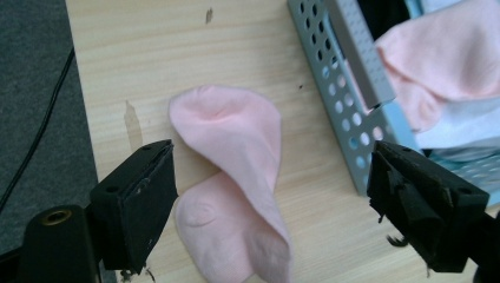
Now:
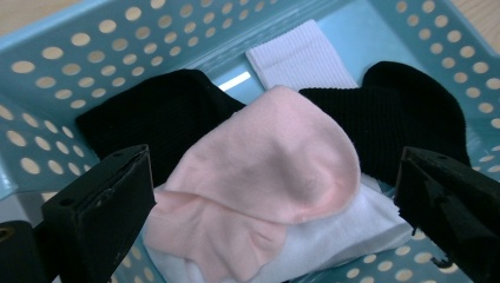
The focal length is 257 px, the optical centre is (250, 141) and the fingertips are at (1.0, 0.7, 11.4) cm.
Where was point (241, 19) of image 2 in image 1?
out of view
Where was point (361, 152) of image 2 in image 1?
out of view
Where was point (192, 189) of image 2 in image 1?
[386, 57]
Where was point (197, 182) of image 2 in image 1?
[392, 53]
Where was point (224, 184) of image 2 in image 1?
[411, 59]
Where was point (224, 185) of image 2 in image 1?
[413, 60]
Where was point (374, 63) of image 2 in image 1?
out of view
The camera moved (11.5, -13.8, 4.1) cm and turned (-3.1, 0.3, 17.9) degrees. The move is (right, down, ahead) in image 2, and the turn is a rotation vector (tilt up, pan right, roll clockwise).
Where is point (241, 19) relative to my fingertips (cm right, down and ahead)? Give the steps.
Match in image 1: out of view, so can't triangulate
Estimated depth ~ 19.6 cm
Right of the camera = (x - centre x) * depth / focal length = (241 - 250) * 19.6 / 257 = -0.7 cm
Down from the camera = (y - centre y) * depth / focal length = (19 - 141) * 19.6 / 257 = -9.3 cm
From the fingertips = (right, down, depth) - fingertips = (-0.7, -9.3, 19.6) - (1.0, 0.7, 11.4) = (-1.7, -10.0, 8.2) cm
Between the fingers? no
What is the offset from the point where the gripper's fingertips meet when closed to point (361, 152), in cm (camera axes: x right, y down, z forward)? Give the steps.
Match in image 1: out of view, so can't triangulate
Estimated depth ~ 16.3 cm
Right of the camera = (x - centre x) * depth / focal length = (361 - 250) * 16.3 / 257 = 7.0 cm
Down from the camera = (y - centre y) * depth / focal length = (152 - 141) * 16.3 / 257 = 0.7 cm
From the fingertips = (right, down, depth) - fingertips = (7.0, 0.7, 16.3) - (1.0, 0.7, 11.4) = (6.0, 0.0, 4.9) cm
Between the fingers? no
